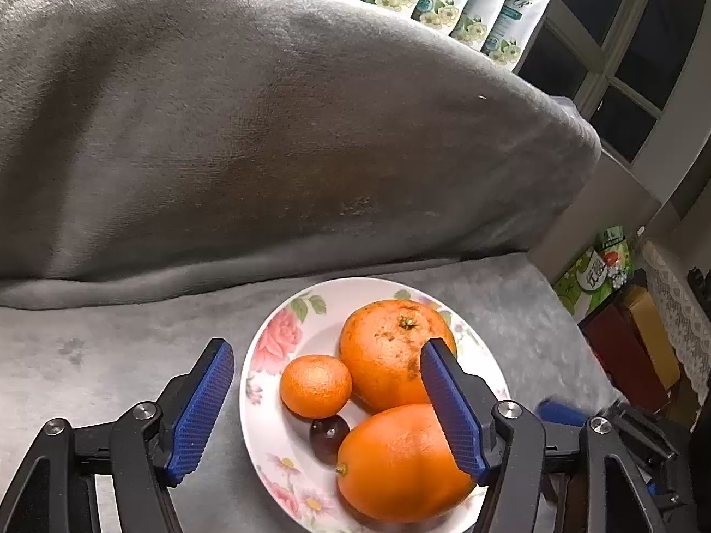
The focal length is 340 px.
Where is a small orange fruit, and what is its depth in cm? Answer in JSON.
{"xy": [317, 384], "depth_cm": 15.9}
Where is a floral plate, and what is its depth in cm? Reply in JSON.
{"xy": [307, 322], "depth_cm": 20.8}
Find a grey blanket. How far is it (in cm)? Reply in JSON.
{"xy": [122, 119], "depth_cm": 12.8}
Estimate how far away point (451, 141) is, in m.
0.22
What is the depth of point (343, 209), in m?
0.24
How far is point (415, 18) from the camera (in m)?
0.32
